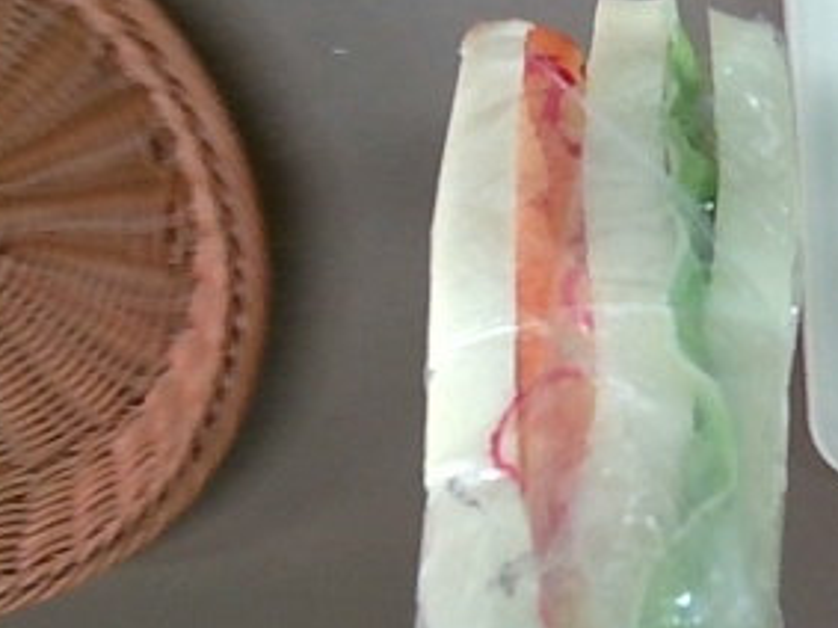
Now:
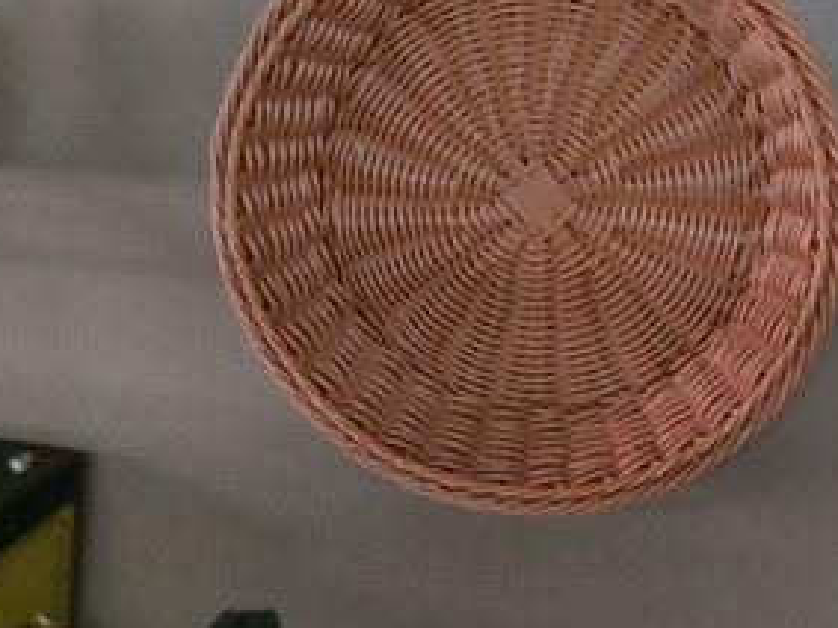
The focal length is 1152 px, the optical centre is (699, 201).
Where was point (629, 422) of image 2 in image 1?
[95, 471]
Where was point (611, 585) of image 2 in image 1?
out of view
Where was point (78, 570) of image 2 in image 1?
out of view
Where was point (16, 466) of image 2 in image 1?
out of view
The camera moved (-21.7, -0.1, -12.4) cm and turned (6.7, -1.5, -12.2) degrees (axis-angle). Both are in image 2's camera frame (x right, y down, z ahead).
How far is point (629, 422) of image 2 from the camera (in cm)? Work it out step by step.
Same point in image 1: (95, 471)
Lens distortion: small
Corrected for the turn = (95, 471) rotated by (-6.7, 1.5, 12.2) degrees = (58, 477)
Shift in x = 58 - 629 = -571 px
Pixels from centre = 58 - 699 = -641 px
Depth = (focal length * move right - pixels from centre * move ahead) / shift = (1152 * (-21.7) - (-641) * (-12.4)) / (-571) = (-24998.4 - 7948.4) / (-571) = -32946.8 / (-571) = 57.7 cm
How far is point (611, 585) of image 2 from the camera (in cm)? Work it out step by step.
Same point in image 1: out of view, so can't triangulate
Depth by eye ≈ 60.9 cm
